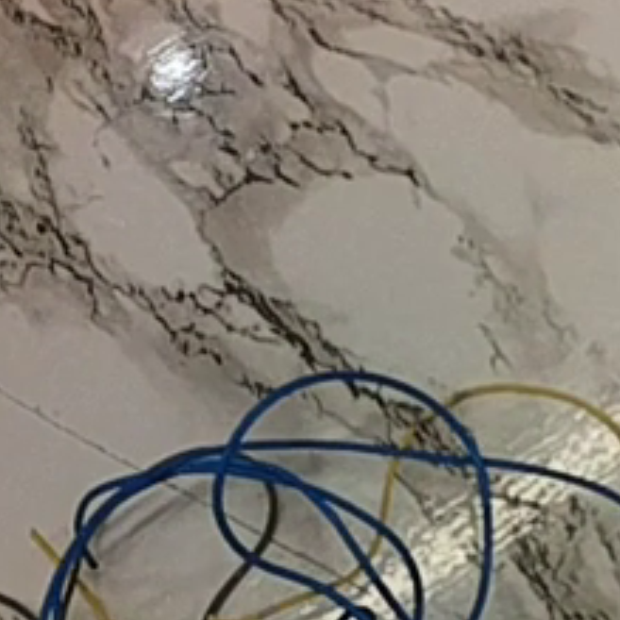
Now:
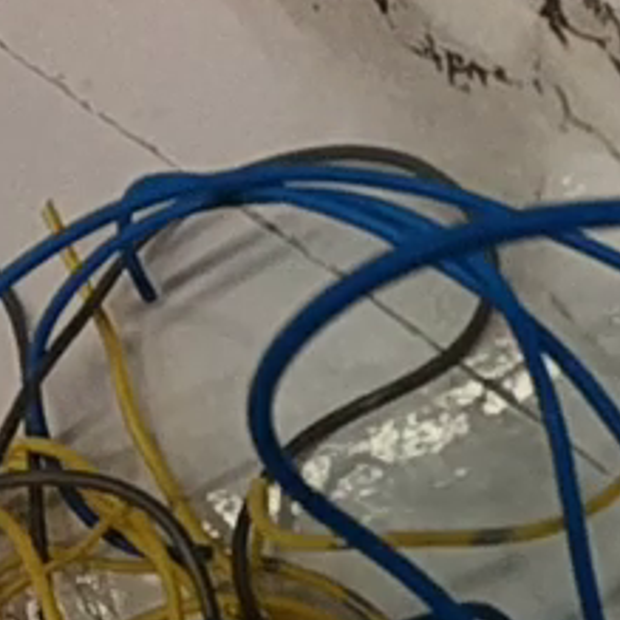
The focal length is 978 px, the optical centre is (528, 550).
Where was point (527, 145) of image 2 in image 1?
[303, 428]
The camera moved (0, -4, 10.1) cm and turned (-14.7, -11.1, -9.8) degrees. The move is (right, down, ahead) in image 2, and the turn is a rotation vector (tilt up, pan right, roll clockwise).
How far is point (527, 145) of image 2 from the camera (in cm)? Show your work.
Match in image 1: (303, 428)
Lens distortion: too large to triangulate
Depth: about 11.0 cm
